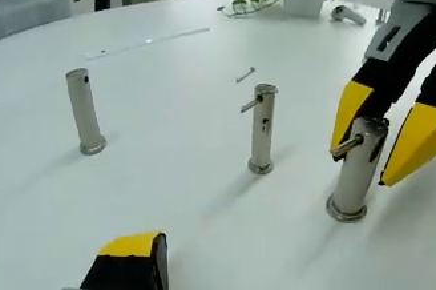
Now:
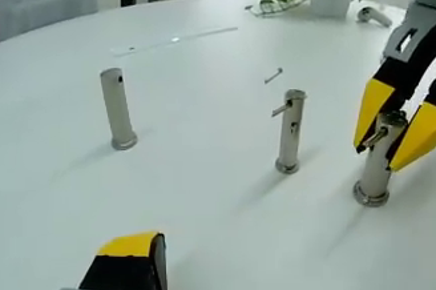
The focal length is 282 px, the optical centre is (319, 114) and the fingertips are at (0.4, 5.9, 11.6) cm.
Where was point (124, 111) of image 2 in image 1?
[91, 114]
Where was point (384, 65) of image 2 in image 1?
[365, 66]
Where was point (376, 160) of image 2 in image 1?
[352, 172]
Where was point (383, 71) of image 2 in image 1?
[363, 72]
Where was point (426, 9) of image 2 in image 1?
[410, 6]
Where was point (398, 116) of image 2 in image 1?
[378, 124]
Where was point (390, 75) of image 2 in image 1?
[369, 75]
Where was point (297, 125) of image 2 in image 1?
[268, 122]
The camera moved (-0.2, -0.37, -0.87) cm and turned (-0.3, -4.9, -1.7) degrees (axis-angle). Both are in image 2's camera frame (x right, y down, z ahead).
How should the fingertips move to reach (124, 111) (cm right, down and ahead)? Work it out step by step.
Same point in image 1: (91, 114)
Lens distortion: too large to triangulate
Depth ~ 18.4 cm
Right of the camera ~ -15.5 cm
Down from the camera ~ -0.2 cm
Offset = (right, down, depth) - fingertips = (-15.5, -0.2, 18.4) - (0.4, 5.9, 11.6) = (-15.9, -6.1, 6.8) cm
If I closed now, would that point be between the fingertips? no
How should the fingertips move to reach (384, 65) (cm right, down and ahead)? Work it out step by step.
Same point in image 1: (365, 66)
Lens distortion: small
Corrected for the turn = (365, 66) rotated by (0.3, 4.9, 1.7) degrees = (392, 65)
Shift in x = 392 - 384 = 8 px, too small to triangulate
Depth ~ 19.1 cm
Right of the camera = (x - centre x) * depth / focal length = (384 - 319) * 19.1 / 282 = 4.4 cm
Down from the camera = (y - centre y) * depth / focal length = (65 - 114) * 19.1 / 282 = -3.3 cm
Offset = (right, down, depth) - fingertips = (4.4, -3.3, 19.1) - (0.4, 5.9, 11.6) = (4.0, -9.2, 7.5) cm
If I closed now, would that point be between the fingertips? no
